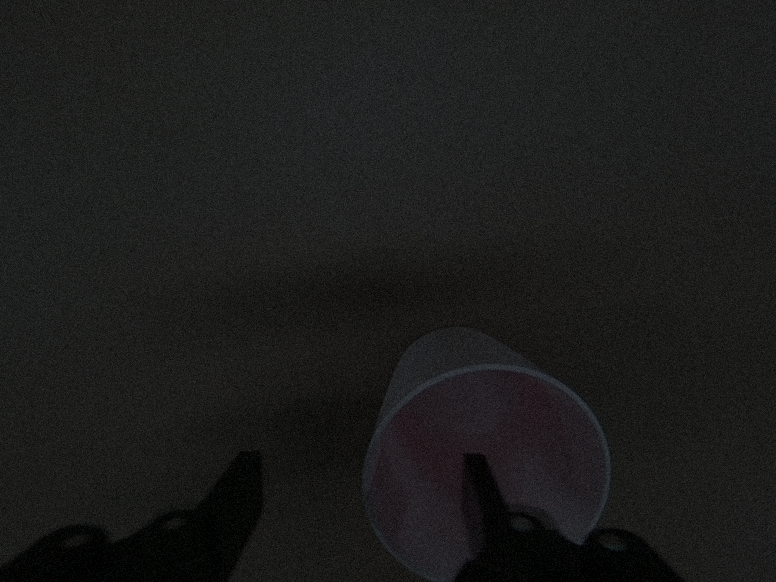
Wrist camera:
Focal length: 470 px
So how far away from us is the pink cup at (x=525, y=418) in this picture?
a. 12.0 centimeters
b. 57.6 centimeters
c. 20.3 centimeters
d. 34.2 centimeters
c
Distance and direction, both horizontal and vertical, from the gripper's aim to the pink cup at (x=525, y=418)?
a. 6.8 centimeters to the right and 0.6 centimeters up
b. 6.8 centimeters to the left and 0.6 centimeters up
a
